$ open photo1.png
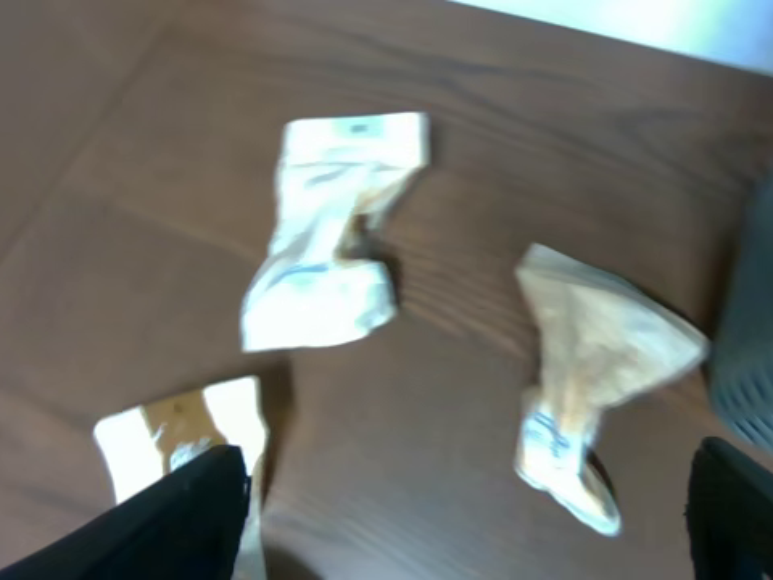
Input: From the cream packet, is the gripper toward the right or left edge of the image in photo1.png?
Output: Left.
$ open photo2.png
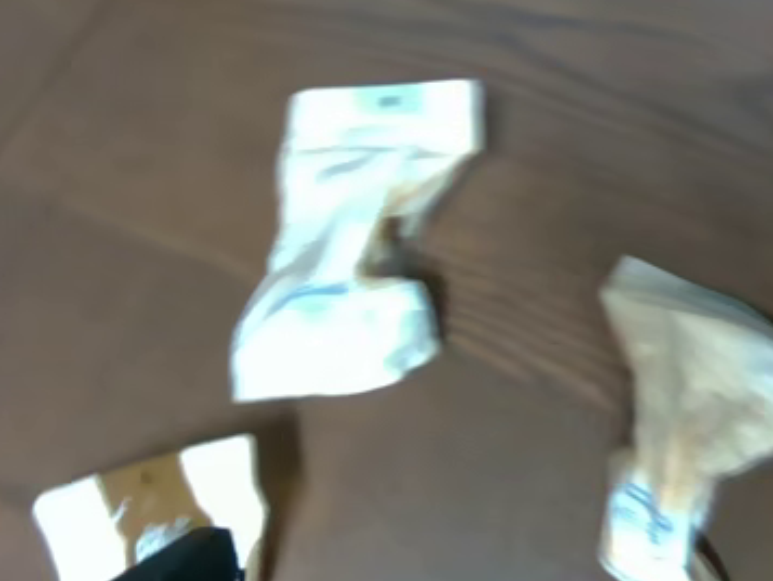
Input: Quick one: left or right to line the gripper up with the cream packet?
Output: Right.
